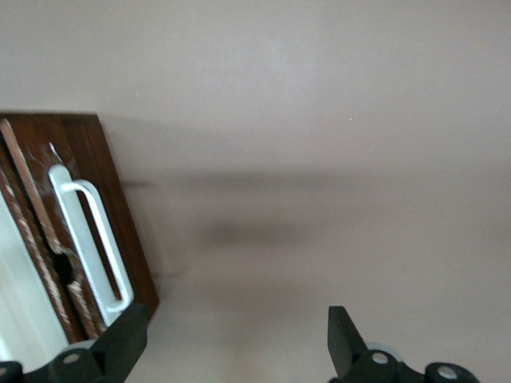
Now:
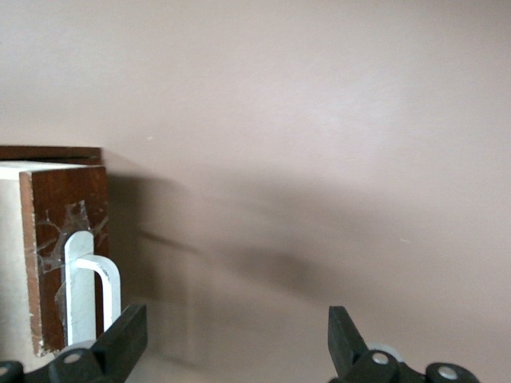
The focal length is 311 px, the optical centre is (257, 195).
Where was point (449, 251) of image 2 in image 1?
[386, 113]
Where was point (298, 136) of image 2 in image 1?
[258, 55]
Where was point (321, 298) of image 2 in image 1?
[307, 178]
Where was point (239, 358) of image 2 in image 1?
[259, 246]
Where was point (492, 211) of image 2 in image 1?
[406, 75]
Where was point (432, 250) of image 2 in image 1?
[375, 116]
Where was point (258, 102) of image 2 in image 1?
[221, 36]
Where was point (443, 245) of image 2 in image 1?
[381, 110]
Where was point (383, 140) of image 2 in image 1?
[321, 42]
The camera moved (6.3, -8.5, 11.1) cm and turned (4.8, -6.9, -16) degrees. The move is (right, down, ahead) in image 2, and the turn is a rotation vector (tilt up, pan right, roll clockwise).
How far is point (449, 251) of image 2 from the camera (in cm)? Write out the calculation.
In image 1: (386, 113)
Lens distortion: small
Without the rotation = (386, 113) rotated by (-4.8, 6.9, 16) degrees = (445, 181)
Disparity in y = 181 − 251 = -70 px
Pixels from centre = 181 − 195 = -14 px
Depth = (focal length × move down − pixels from centre × move ahead) / disparity = (311 × (-8.5) − (-14) × 11.1) / (-70) = (-2643.5 − (-155.4)) / (-70) = -2488.1 / (-70) = 35.5 cm
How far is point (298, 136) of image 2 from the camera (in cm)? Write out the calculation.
In image 1: (258, 55)
Lens distortion: small
Without the rotation = (258, 55) rotated by (-4.8, 6.9, 16) degrees = (329, 94)
Disparity in y = 94 − 136 = -42 px
Pixels from centre = 94 − 195 = -101 px
Depth = (focal length × move down − pixels from centre × move ahead) / disparity = (311 × (-8.5) − (-101) × 11.1) / (-42) = (-2643.5 − (-1121.1)) / (-42) = -1522.4 / (-42) = 36.2 cm
